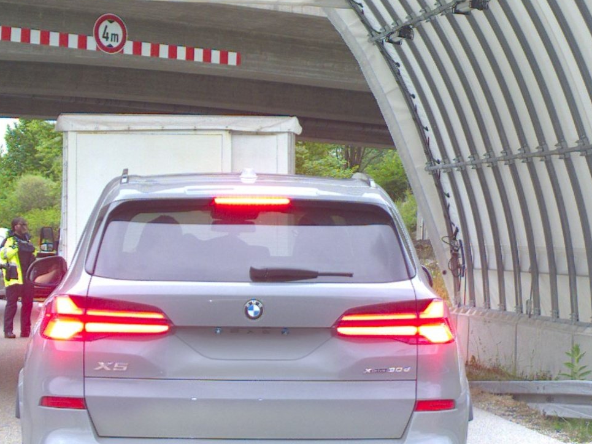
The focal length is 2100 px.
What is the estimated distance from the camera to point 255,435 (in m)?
8.54

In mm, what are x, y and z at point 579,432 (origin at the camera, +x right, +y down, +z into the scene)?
(2199, 1622, 16219)

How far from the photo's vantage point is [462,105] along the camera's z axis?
2520 cm

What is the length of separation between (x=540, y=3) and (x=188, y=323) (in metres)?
12.6

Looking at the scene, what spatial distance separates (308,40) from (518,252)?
18.0 meters

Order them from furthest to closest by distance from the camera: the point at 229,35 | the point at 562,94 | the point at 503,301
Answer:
1. the point at 229,35
2. the point at 503,301
3. the point at 562,94

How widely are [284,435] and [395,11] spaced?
697 inches

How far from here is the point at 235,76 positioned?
47.2 metres

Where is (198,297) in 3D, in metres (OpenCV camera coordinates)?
(-0.39, 0.30, 8.54)

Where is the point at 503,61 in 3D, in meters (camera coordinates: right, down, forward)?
(2.25, -1.74, 22.79)

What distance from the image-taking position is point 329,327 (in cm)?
857

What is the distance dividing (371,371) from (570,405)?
9.14m

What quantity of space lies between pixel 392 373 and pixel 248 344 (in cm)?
61

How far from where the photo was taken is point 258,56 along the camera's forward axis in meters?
41.1

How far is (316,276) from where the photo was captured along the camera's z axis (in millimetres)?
8807

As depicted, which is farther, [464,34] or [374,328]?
[464,34]

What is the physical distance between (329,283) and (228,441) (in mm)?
766

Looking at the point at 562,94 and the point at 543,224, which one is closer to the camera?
the point at 562,94

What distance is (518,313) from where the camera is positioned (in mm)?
24310

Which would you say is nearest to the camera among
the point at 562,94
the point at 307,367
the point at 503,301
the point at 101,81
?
the point at 307,367

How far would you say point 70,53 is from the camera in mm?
39100

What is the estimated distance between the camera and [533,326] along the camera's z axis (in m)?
23.0

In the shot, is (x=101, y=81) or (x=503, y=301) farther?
(x=101, y=81)
